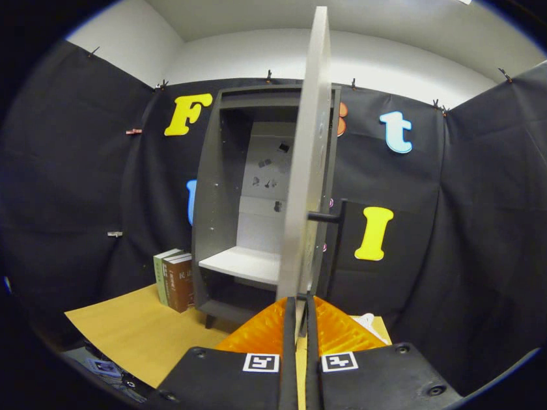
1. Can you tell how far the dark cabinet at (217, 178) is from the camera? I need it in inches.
27.1 in
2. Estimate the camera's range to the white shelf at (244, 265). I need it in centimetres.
64.7 cm
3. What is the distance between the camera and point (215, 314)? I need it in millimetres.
594 mm
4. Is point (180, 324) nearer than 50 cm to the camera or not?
No
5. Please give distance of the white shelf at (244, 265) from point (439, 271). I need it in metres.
0.930 m
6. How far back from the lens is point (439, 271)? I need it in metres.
0.772 m
